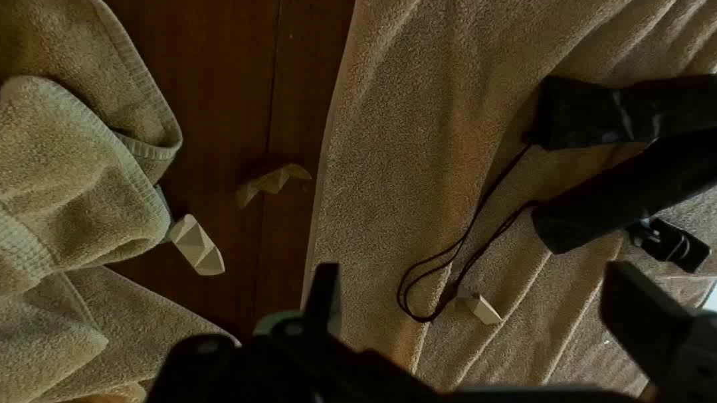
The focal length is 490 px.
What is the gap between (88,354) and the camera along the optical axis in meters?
0.472

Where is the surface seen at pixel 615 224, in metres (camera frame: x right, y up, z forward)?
(0.292, -0.026, 0.540)

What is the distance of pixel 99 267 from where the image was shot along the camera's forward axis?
494 mm

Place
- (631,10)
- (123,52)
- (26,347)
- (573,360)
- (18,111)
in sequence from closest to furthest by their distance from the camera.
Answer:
(18,111) < (123,52) < (26,347) < (631,10) < (573,360)

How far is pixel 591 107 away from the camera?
477 mm

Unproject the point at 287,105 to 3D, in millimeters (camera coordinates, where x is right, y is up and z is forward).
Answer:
(-66, 89, 462)

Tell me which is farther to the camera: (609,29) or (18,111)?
(609,29)

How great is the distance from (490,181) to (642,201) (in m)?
0.173

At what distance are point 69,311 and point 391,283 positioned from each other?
34.1 cm

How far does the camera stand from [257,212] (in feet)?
1.681

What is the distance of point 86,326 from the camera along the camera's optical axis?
1.567ft

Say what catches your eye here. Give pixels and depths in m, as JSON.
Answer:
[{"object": "zigzag wooden block", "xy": [274, 183], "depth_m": 0.474}, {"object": "black pouch", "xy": [658, 151], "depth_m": 0.545}, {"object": "spread towel", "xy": [412, 137], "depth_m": 0.499}, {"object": "pale faceted wooden block", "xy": [200, 245], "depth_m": 0.491}]

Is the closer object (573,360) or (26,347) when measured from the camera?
(26,347)

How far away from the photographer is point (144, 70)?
41.0cm

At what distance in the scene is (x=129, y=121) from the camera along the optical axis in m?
0.417

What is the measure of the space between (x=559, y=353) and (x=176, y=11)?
2.194ft

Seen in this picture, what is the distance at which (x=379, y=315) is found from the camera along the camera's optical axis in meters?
0.614

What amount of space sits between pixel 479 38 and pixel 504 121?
0.282ft
